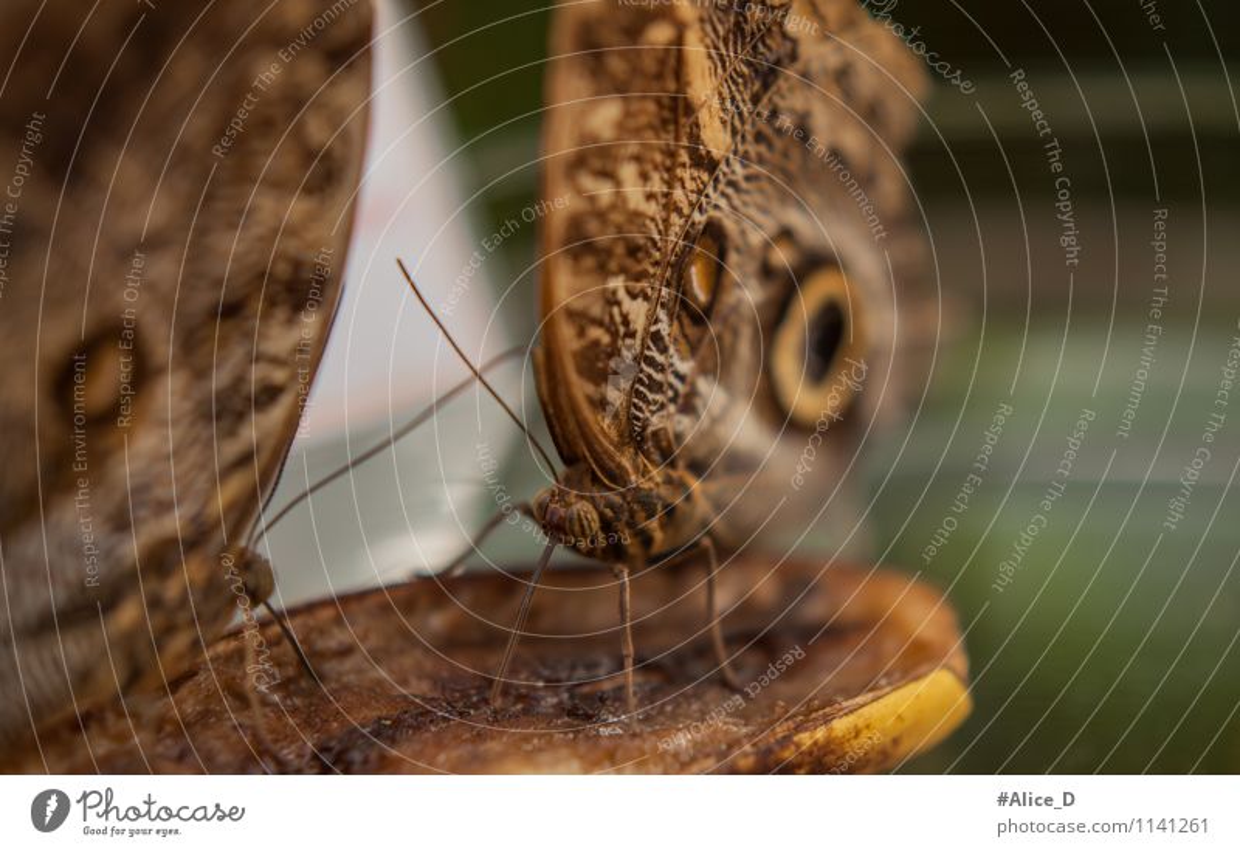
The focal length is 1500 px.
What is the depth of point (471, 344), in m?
0.212
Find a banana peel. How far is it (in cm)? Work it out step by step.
Pixel: (561, 679)
Opposite edges: (19, 764), (964, 656)
Apparent size = √((964 − 19)² + (764 − 656)²) = 951 px
Physical size ≈ 11.5 cm
Distance = focal length × physical size ÷ apparent size = 1500 × 11.5 ÷ 951 = 18.1 cm
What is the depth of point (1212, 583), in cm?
21.8
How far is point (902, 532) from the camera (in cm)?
24.4
